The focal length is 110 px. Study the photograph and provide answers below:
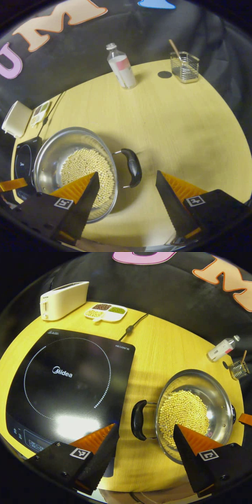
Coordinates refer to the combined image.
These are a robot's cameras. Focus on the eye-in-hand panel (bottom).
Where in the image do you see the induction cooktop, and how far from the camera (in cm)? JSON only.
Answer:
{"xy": [70, 381], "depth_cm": 19.8}

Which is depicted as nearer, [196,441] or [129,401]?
[196,441]

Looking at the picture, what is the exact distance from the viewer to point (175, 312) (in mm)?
409

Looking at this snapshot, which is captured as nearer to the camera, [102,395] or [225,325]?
[102,395]

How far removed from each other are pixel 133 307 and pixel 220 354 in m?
0.48

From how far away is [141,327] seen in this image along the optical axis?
15.51 inches

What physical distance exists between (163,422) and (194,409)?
108 mm

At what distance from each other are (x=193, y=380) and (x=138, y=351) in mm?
185

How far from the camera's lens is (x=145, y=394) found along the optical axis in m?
0.27

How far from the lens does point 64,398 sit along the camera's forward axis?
0.597 ft

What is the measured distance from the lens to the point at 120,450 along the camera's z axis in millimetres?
193

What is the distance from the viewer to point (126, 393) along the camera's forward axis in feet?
0.85

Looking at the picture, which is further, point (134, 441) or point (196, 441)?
point (134, 441)

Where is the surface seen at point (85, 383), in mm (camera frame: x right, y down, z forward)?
(-77, 10, 203)

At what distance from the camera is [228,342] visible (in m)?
0.27

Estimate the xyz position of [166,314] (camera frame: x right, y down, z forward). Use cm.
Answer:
(17.9, -35.7, 43.6)

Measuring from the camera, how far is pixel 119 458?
0.18 meters

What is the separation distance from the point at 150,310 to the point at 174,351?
0.939 ft
